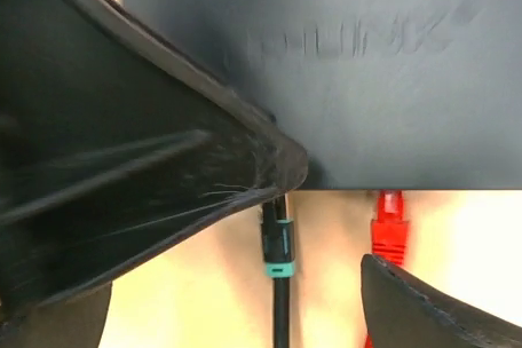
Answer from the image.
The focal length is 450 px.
<question>If the switch at (363, 60) and the black plug at (277, 247) were swept rightward together in the camera's view, which of the switch at (363, 60) or the black plug at (277, 247) would be at the back, liable to be bumped from behind?</question>
<answer>the black plug</answer>
<question>If the robot exchanged the positions of the black plug at (277, 247) and the red plug at (388, 228), would the red plug at (388, 228) appear on the right or left of the black plug at (277, 247)?</question>
<answer>left</answer>
<question>If a banner gradually covered the image from the bottom up, which of the switch at (363, 60) or the black plug at (277, 247) would be hidden first?</question>
<answer>the black plug</answer>
